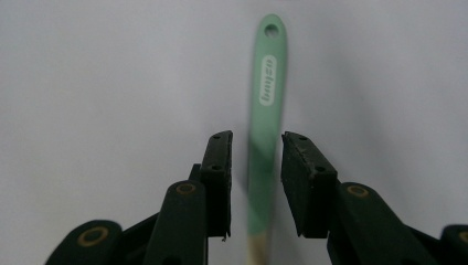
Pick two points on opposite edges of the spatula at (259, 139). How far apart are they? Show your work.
True size ≈ 1.5 cm
Endpoints: (249, 139), (277, 140)
Size in the image = √((277 − 249)² + (140 − 139)²) = 28 px
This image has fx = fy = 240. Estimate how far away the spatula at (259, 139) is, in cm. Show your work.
Depth = focal length × true size ÷ size in the image = 240 × 1.5 ÷ 28 = 12.9 cm
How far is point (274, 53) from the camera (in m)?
0.12
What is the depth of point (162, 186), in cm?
12.9
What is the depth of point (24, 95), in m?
0.13
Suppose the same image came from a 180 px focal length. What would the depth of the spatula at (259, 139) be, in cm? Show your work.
Depth = focal length × true size ÷ size in the image = 180 × 1.5 ÷ 28 = 9.6 cm
